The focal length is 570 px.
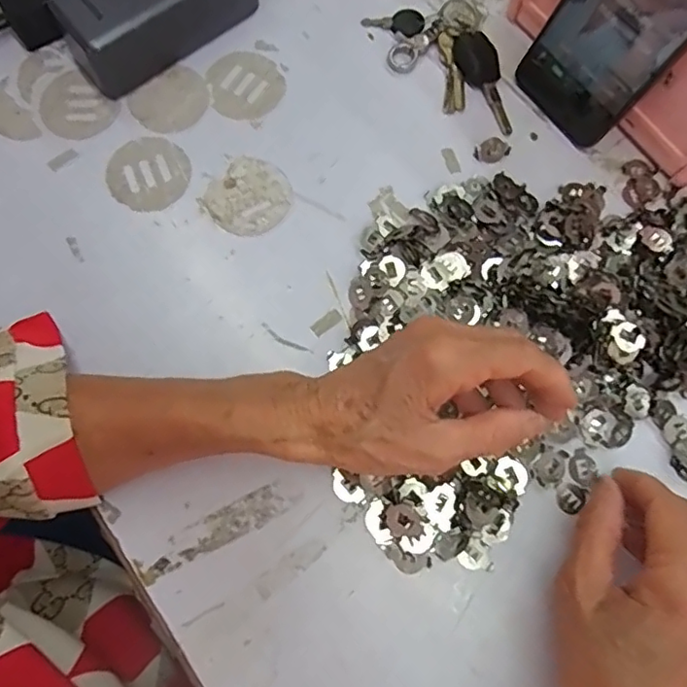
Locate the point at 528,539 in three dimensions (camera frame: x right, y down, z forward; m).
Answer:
(0.100, 0.107, 0.330)

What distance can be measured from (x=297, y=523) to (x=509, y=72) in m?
0.332

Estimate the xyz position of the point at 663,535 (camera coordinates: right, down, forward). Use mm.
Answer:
(146, 88, 281)

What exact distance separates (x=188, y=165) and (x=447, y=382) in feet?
0.761

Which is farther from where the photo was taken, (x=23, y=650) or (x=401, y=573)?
(x=401, y=573)

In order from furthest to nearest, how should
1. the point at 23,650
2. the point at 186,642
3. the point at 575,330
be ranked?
1. the point at 575,330
2. the point at 186,642
3. the point at 23,650

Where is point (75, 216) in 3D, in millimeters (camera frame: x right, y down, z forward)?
(-173, -82, 356)

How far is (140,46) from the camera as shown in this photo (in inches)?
13.85

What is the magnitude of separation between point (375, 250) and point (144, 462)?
184mm

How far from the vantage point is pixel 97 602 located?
393 mm

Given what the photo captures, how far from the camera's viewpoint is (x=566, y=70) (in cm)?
36.8

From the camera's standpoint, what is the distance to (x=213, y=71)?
1.279 ft

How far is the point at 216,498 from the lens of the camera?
0.323 meters

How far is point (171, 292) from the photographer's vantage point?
0.355m

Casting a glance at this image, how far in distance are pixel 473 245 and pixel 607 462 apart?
0.484 feet

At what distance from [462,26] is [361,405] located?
302mm

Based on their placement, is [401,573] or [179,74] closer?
[401,573]

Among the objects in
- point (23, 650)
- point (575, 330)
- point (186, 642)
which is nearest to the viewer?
point (23, 650)

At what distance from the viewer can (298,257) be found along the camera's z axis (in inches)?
14.22

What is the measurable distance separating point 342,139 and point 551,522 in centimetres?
26.9

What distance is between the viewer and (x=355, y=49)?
40.3cm

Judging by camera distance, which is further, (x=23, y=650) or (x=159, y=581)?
(x=159, y=581)

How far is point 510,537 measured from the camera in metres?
0.330
